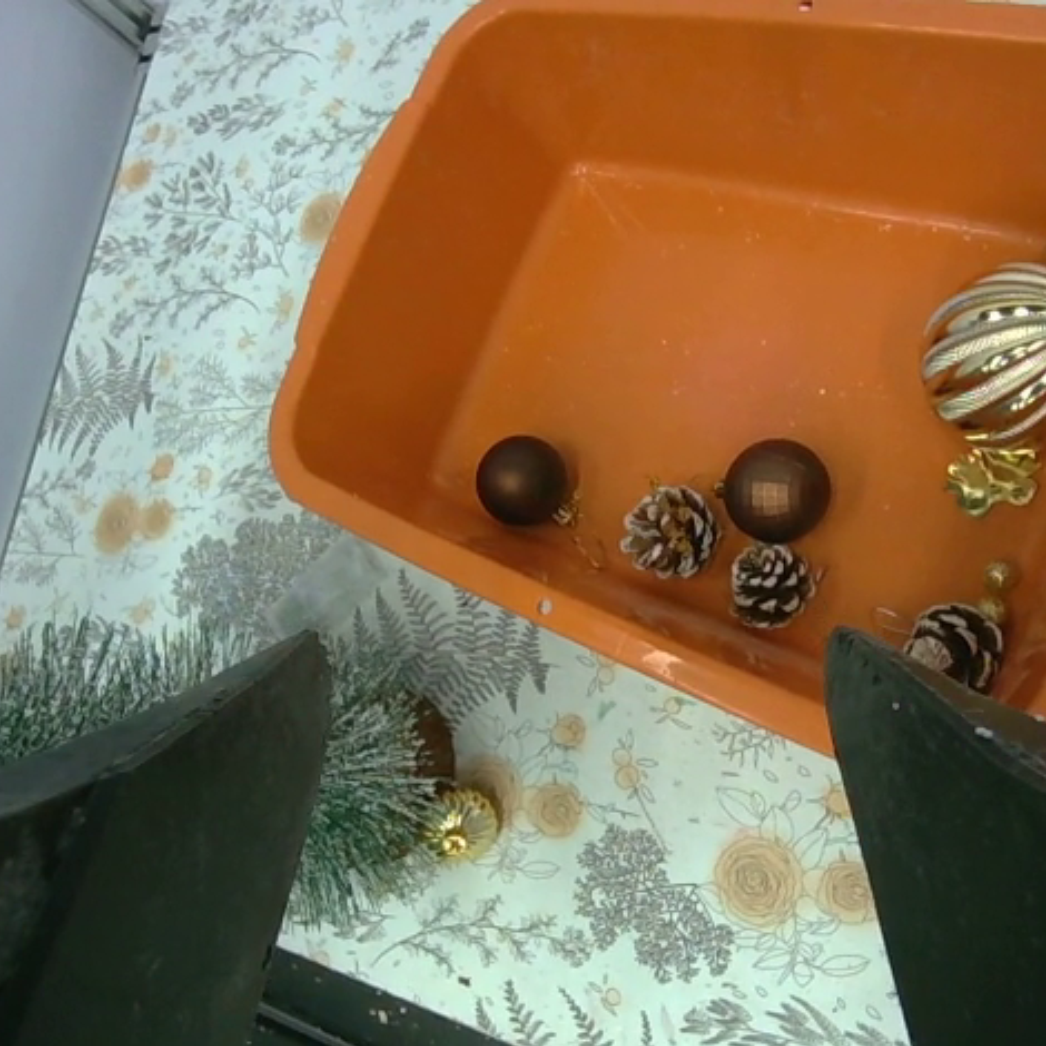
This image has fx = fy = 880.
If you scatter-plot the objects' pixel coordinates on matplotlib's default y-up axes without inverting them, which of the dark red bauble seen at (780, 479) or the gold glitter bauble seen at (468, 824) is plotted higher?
The gold glitter bauble

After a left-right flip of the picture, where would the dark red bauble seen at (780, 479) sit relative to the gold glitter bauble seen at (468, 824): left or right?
Left

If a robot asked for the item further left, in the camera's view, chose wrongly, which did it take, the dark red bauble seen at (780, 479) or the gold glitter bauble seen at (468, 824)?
The dark red bauble

